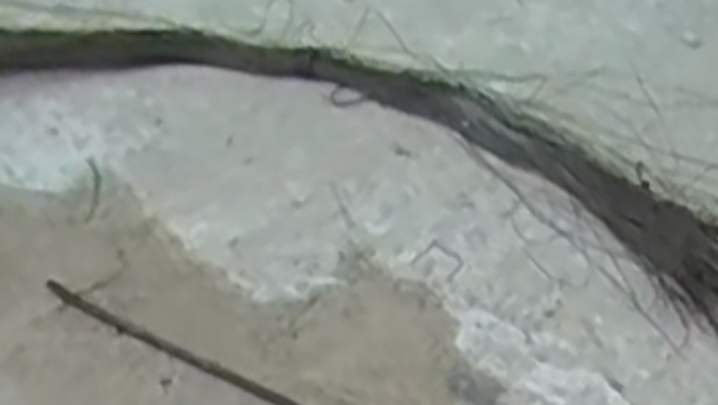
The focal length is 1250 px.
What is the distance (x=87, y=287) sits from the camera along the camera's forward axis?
93.0 cm

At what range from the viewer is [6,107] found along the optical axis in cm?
108.5

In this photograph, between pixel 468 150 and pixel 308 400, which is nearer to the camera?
pixel 308 400

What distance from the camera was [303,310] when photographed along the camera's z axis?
2.995 feet

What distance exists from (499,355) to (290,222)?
0.214m

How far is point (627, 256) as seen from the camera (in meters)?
0.932

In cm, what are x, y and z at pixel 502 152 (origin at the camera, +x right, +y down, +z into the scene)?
(11.9, -4.2, 102.9)

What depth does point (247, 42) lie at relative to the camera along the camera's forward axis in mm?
1136

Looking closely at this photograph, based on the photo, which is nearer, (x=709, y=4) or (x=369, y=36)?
(x=369, y=36)

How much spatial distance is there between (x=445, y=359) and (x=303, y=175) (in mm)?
230

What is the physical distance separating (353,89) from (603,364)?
1.171 ft

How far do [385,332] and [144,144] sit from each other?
0.293 meters

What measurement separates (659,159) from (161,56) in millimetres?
456

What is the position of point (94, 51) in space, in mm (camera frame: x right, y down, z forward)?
(-234, -134, 1145)

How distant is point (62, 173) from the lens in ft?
3.390

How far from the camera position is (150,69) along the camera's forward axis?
1.134 meters

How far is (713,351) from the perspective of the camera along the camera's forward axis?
87.2 centimetres

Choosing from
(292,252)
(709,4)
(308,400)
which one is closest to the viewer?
(308,400)

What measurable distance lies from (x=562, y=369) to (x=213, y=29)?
1.545 feet

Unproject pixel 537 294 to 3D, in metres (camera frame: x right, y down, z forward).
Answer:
(0.131, 0.068, 0.911)

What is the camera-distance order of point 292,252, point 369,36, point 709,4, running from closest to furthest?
1. point 292,252
2. point 369,36
3. point 709,4

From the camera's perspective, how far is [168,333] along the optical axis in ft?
2.930

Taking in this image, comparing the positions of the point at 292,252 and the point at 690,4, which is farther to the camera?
the point at 690,4
